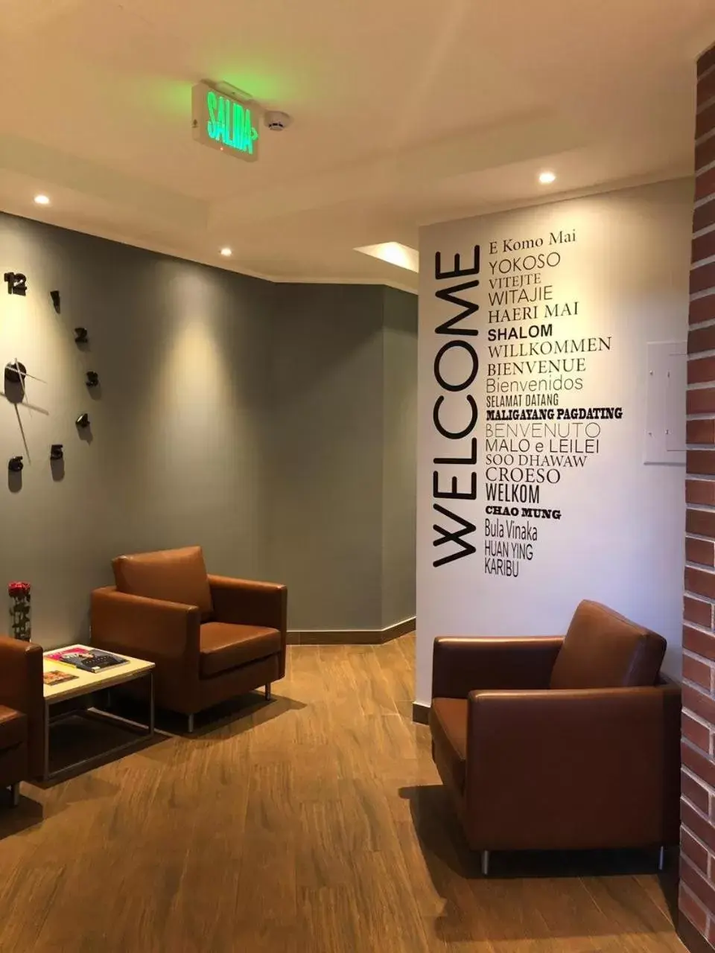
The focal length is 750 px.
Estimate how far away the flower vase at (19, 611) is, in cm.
378.3
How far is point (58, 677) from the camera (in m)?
3.506
